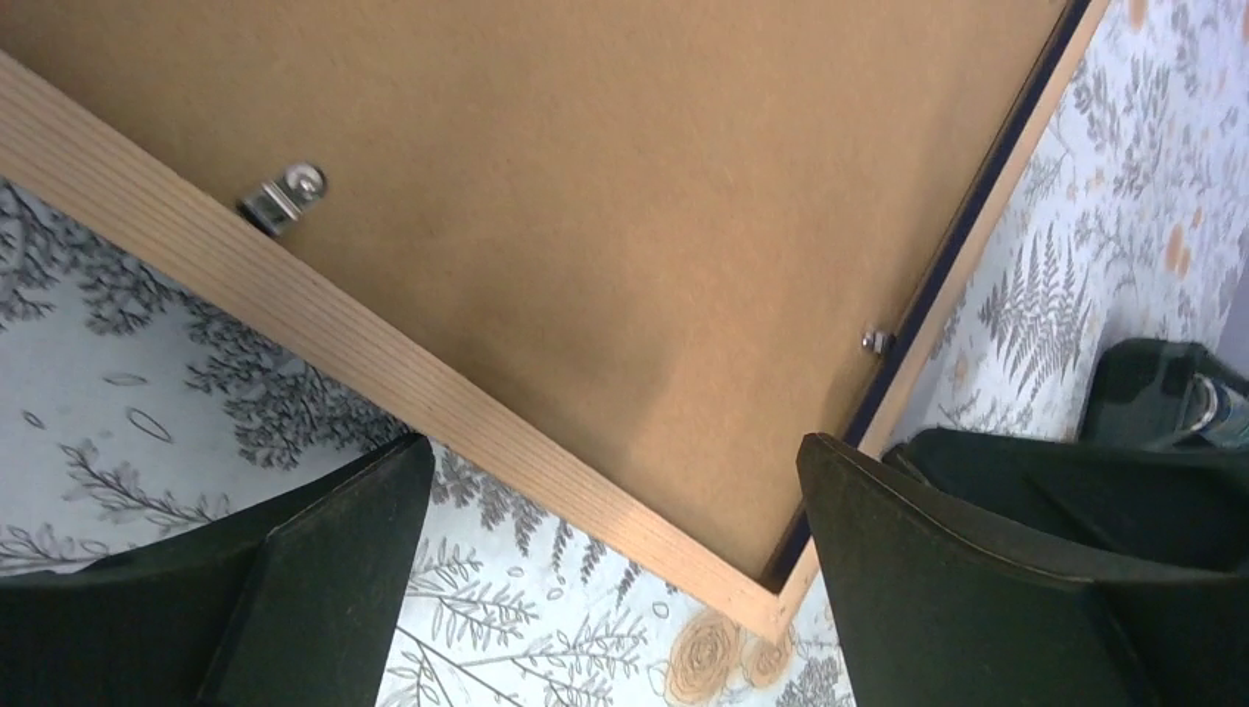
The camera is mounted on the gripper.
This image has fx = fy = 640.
What is the distance between the camera and the small metal clip at (283, 198)?
About 4.7 inches.

What does the small metal clip at (283, 198) measure lengthwise?
About 0.6 inches.

